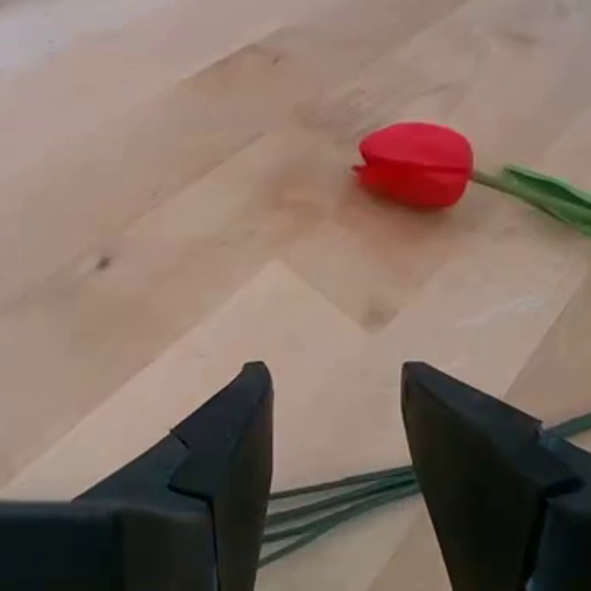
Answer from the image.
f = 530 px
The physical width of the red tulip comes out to 4.4 centimeters.
